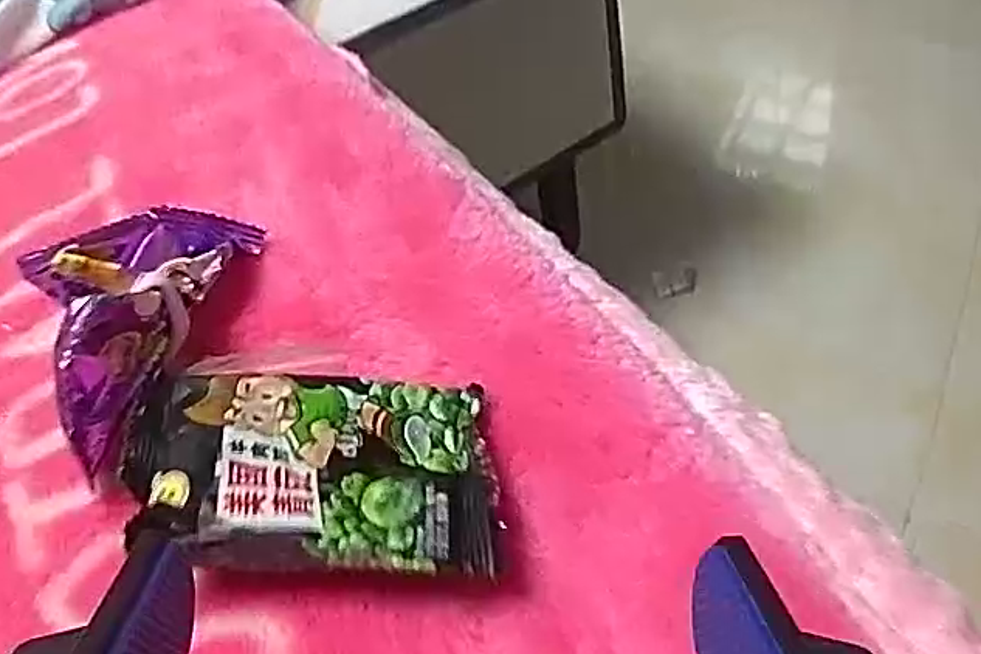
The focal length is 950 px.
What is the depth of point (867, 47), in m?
1.234
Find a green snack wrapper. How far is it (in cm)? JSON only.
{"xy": [282, 471], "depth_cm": 18.4}
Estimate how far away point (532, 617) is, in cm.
17.1
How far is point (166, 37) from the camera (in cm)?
36.8
